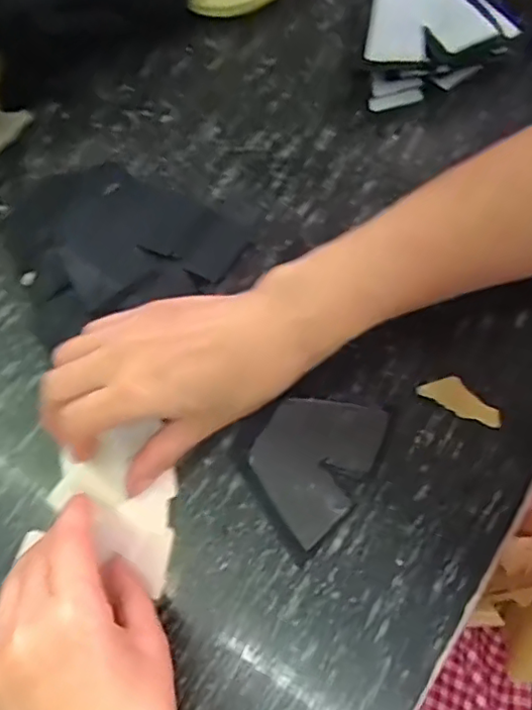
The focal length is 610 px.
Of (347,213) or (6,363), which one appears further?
(347,213)

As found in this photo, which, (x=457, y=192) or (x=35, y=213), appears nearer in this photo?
(x=457, y=192)

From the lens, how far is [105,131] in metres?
0.415

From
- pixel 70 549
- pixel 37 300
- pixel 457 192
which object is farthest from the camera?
pixel 37 300

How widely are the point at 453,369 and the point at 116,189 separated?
23.4 cm

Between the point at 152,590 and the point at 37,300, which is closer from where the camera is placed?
the point at 152,590

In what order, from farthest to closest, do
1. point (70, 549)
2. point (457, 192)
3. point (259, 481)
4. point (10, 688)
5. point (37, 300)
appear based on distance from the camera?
1. point (37, 300)
2. point (259, 481)
3. point (457, 192)
4. point (70, 549)
5. point (10, 688)

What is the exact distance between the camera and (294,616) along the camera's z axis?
309mm

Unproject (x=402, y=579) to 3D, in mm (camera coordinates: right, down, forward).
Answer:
(71, 117, 315)

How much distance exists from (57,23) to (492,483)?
0.385 m

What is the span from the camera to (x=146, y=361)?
27.6cm

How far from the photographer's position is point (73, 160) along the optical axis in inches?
15.87

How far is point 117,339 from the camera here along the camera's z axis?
0.291 meters

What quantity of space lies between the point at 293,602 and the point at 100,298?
20.1 cm

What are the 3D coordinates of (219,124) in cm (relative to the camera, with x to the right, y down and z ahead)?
(-3.2, -15.6, 41.5)

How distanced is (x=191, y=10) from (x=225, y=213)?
0.161m

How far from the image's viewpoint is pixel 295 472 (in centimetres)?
33.1

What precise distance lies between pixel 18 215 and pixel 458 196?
0.881 ft

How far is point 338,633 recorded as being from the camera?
1.005 ft

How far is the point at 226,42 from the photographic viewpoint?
43.6cm

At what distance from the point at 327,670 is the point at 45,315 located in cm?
24.9

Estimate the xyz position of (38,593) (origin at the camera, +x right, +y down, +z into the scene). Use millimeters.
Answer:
(-92, 97, 245)

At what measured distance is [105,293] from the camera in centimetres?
35.9
